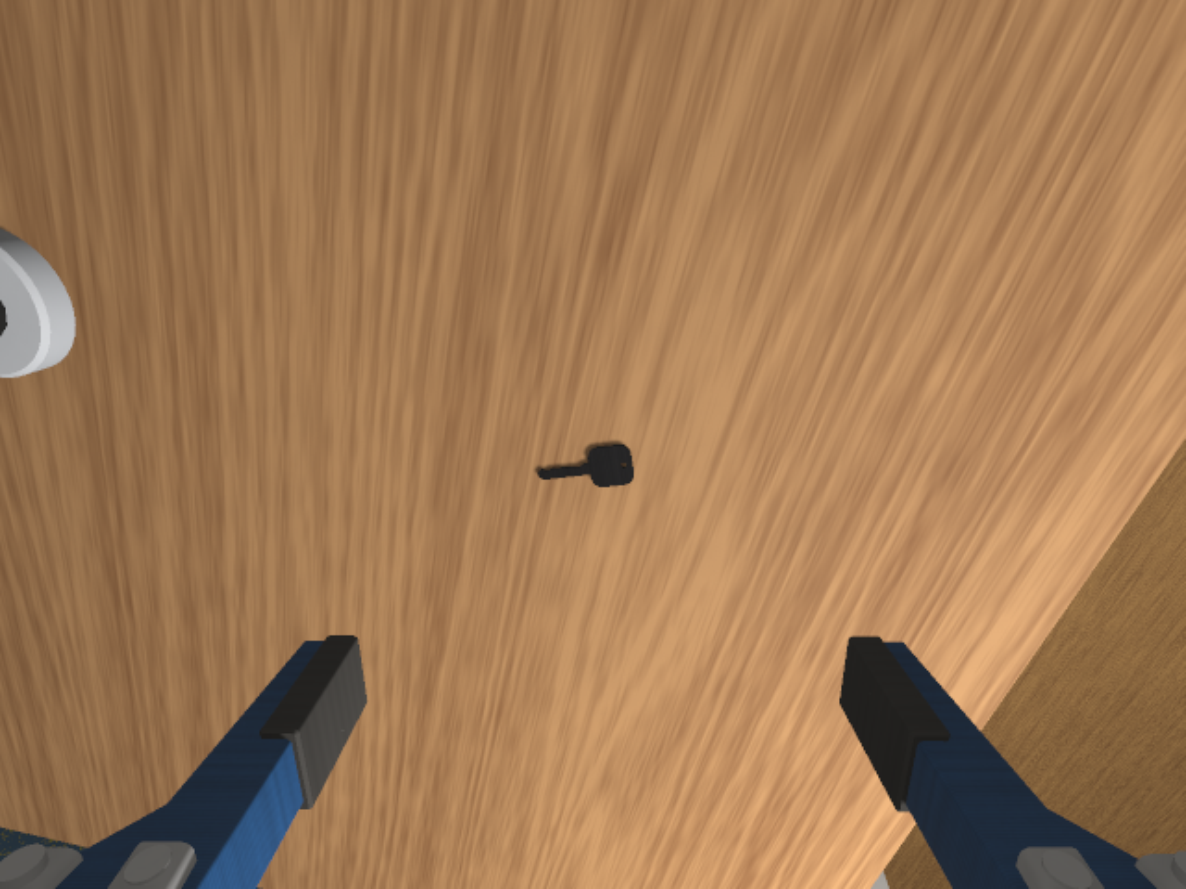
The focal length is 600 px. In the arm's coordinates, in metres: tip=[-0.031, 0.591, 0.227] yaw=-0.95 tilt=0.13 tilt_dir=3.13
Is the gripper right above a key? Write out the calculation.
Key: at (599, 467)
Going straight down, the gripper lands at: (635, 342)
Offset right in the image ≈ -0.021 m
Offset up in the image ≈ -0.080 m
Image right, in the arm's axes = (cos(yaw), sin(yaw)) = (cos(-0.95), sin(-0.95)) = (0.582, -0.813)
Image up, in the arm's axes = (-sin(yaw), cos(yaw)) = (0.813, 0.582)
Move = offset right × image right + offset up × image up = -0.021 × (0.582, -0.813) + (-0.080) × (0.813, 0.582) = (-0.077, -0.029) m
Target = tip + move = (-0.031, 0.591) + (-0.077, -0.029) = (-0.108, 0.562) m
Distance to move = √((-0.077)² + (-0.029)²) = 0.082 m
Lined up (within 0.02 m)? 0.082 ≥ 0.02, so no
